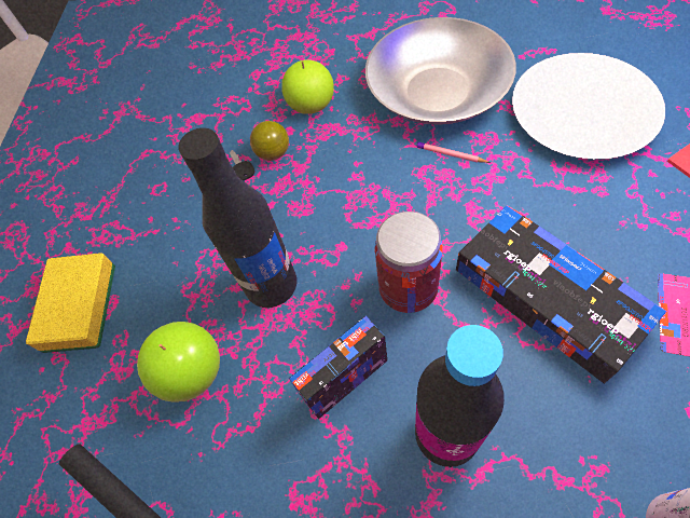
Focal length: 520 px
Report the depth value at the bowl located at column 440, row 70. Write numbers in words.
seventy-one centimetres
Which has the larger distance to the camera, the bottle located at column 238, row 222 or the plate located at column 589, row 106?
the plate
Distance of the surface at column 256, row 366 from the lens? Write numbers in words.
fifty-four centimetres
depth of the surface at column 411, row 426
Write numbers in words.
forty-nine centimetres
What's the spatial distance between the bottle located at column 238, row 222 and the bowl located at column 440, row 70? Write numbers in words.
forty-two centimetres
